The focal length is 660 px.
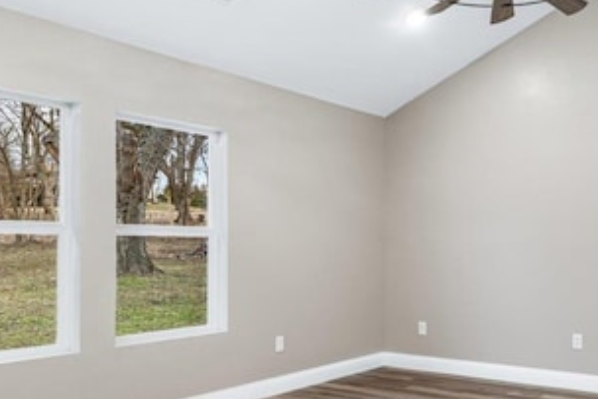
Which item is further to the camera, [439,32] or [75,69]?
[439,32]

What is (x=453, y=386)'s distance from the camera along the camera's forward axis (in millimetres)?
5374

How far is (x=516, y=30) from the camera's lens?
18.2ft

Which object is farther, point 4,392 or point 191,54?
point 191,54

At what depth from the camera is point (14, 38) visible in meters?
4.06

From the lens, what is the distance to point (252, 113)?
5345 millimetres

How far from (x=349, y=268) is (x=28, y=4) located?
3.29 meters

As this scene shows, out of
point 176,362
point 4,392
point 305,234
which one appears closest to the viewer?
point 4,392

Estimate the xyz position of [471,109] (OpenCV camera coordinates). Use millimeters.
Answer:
(1569, -821, 5885)

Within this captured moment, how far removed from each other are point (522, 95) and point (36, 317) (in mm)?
4055

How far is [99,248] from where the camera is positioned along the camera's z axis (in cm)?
437

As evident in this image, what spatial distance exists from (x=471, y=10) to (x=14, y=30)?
10.1 ft

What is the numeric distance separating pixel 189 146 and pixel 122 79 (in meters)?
0.74

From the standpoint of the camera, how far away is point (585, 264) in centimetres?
508

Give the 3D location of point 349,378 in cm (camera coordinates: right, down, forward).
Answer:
(46, 162, 585)

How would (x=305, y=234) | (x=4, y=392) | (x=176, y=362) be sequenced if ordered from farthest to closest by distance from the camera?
(x=305, y=234)
(x=176, y=362)
(x=4, y=392)

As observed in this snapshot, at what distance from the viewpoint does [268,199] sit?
5.42m

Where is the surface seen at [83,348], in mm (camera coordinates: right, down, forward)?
(-1278, 920, 4232)

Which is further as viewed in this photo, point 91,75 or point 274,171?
point 274,171

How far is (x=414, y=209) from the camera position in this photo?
6.27 m

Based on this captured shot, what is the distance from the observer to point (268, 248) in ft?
17.7

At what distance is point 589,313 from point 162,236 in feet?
11.0

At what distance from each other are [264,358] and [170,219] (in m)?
1.34
